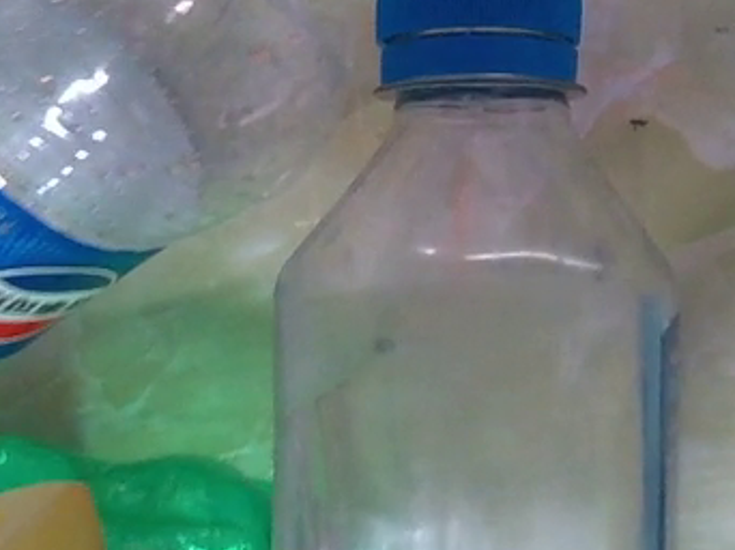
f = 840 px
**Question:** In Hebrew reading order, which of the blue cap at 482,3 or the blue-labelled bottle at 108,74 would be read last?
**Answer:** The blue-labelled bottle.

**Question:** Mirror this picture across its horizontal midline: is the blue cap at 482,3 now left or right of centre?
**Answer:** Right.

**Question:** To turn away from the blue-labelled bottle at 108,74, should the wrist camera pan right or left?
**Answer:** Right.

